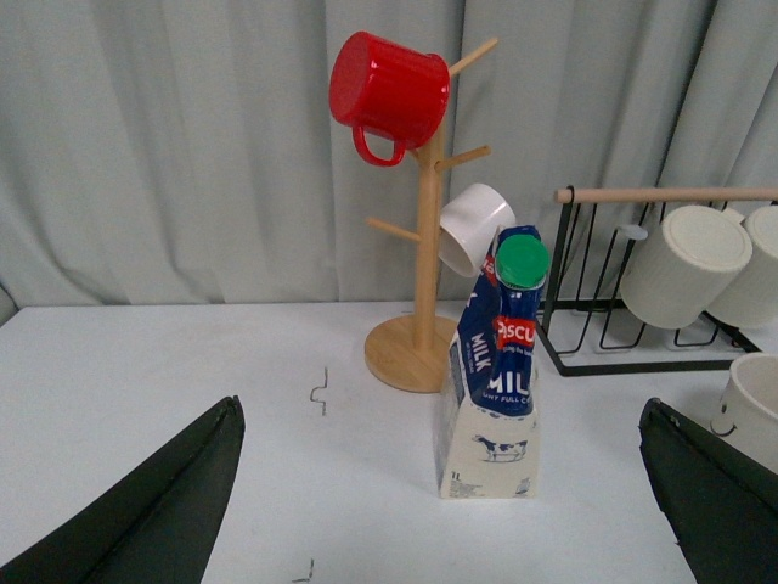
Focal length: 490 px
<question>Give the horizontal offset in the image from the fingertips to the cup at (387,88).</question>
<answer>Looks like 0.010 m left.</answer>
<question>Tell me how much farther the gripper must advance to line up with the cup at (387,88).</question>
<answer>0.287 m along the approach axis.</answer>
<question>How much up-down offset separates the cup at (387,88) from the TCP's approach line in the tool frame?</question>
<answer>Move 0.029 m up.</answer>
